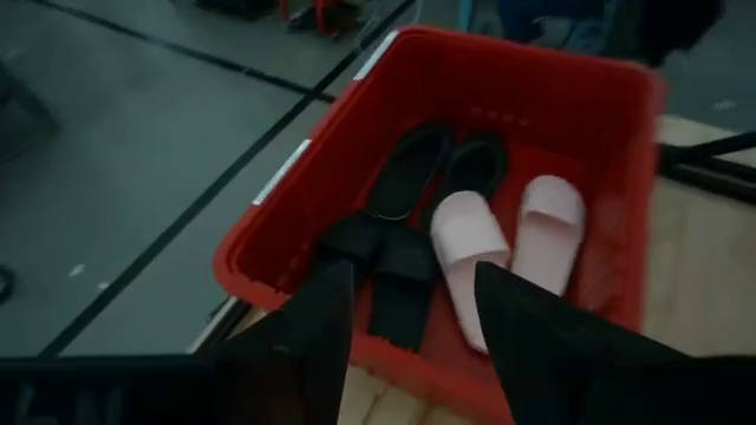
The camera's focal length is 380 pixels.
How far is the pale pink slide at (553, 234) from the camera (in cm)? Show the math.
True size ≈ 9.5 cm
Opposite edges: (518, 229), (582, 239)
Size in the image = √((582 − 518)² + (239 − 229)²) = 65 px
Depth = focal length × true size / size in the image = 380 × 9.5 / 65 = 55.5 cm
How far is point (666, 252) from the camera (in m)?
0.63
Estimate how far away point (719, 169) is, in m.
0.70
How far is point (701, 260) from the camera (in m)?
0.61
